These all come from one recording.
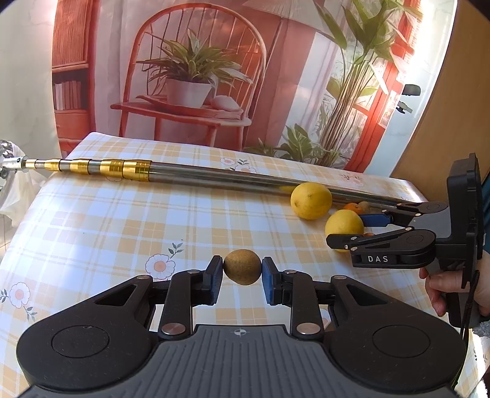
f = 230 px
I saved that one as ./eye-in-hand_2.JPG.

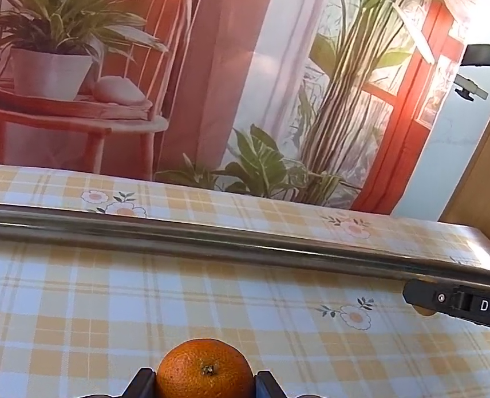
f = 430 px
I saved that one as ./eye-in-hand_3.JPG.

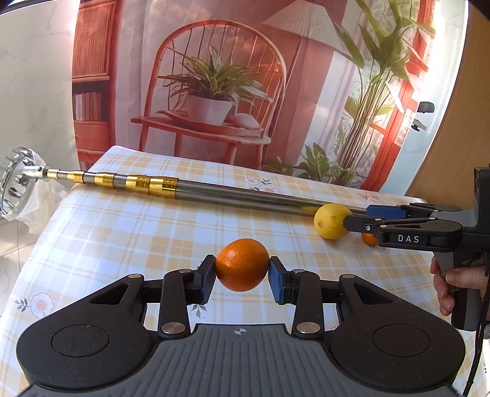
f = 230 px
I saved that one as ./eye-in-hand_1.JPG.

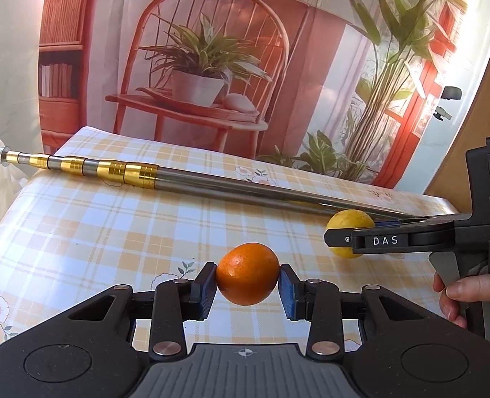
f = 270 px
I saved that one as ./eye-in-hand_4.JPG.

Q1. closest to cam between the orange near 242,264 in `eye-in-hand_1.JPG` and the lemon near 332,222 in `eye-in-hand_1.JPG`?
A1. the orange

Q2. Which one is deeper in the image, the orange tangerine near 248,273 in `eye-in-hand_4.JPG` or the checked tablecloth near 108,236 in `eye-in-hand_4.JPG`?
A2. the checked tablecloth

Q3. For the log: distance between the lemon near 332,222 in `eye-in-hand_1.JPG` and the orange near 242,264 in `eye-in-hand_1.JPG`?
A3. about 21.2 cm

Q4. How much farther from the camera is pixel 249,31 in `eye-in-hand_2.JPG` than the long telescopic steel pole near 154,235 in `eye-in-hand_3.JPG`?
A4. 16.8 cm

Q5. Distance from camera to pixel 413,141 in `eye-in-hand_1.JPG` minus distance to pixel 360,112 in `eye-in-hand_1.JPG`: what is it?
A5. about 24.0 cm

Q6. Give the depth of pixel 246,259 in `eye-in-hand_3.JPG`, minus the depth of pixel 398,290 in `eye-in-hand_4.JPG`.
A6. 7.5 cm

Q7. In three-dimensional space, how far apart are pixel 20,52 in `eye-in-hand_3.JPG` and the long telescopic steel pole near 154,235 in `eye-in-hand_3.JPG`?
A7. about 49.3 cm

